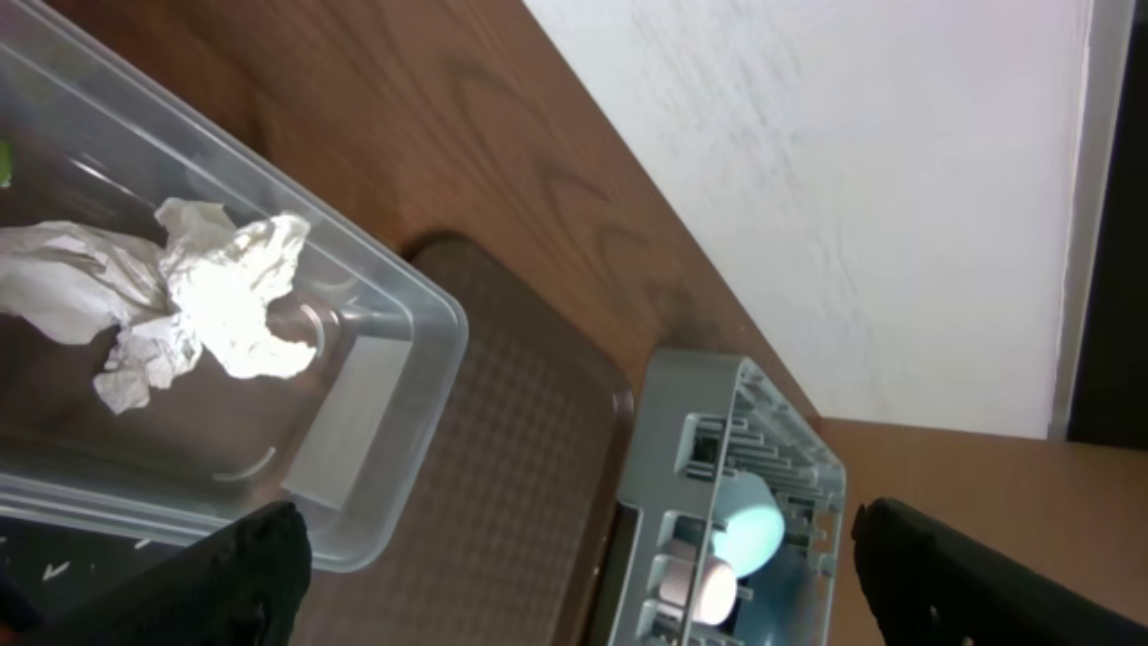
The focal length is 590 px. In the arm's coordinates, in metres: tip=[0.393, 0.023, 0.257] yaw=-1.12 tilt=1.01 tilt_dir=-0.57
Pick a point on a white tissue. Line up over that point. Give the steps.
White tissue: at (90, 279)
Going straight down, the gripper lands at: (91, 397)
Offset right in the image ≈ -0.010 m
Offset up in the image ≈ 0.050 m
Image right, in the arm's axes = (cos(yaw), sin(yaw)) = (cos(-1.12), sin(-1.12)) = (0.436, -0.900)
Image up, in the arm's axes = (-sin(yaw), cos(yaw)) = (0.900, 0.436)
Move = offset right * image right + offset up * image up = -0.010 * (0.436, -0.900) + 0.050 * (0.900, 0.436) = (0.041, 0.031) m
Target = tip + move = (0.393, 0.023) + (0.041, 0.031) = (0.434, 0.054) m
Distance to move = sqrt(0.041^2 + 0.031^2) = 0.051 m
Lined up already (within 0.02 m)? 0.051 >= 0.02, so no
